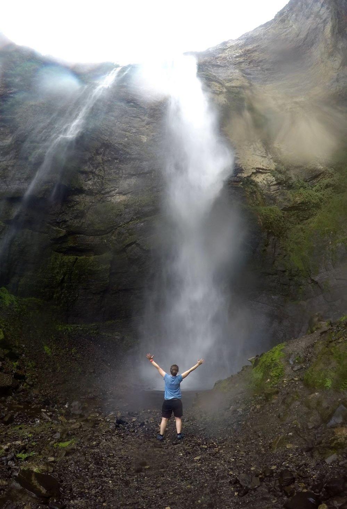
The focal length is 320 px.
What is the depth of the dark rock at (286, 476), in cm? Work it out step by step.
Edges: (286, 469), (286, 486)
Physical size ≈ 23.7 cm
Size in pixels = 486 - 469 = 17 px
Depth = focal length · physical size / size in pixels = 320 · 23.7 / 17 = 446.1 cm
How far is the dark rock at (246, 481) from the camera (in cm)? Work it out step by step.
Edges: (236, 478), (260, 482)
Physical size ≈ 36.0 cm
Size in pixels = √((260 - 236)² + (482 - 478)²) = 24 px
Depth = focal length · physical size / size in pixels = 320 · 36.0 / 24 = 480.0 cm
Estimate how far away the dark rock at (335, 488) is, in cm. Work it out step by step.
Edges: (324, 490), (346, 483)
Physical size ≈ 27.9 cm
Size in pixels = √((346 - 324)² + (490 - 483)²) = 23 px
Depth = focal length · physical size / size in pixels = 320 · 27.9 / 23 = 388.2 cm
